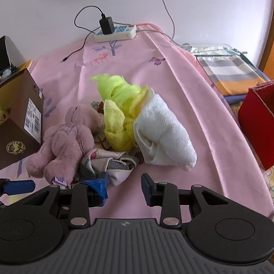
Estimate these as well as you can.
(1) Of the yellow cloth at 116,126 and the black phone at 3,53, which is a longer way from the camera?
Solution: the black phone
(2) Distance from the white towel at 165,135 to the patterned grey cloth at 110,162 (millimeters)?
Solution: 87 mm
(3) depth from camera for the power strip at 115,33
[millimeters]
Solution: 503 mm
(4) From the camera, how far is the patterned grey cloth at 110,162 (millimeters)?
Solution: 216 mm
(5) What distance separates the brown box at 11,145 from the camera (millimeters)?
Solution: 241 mm
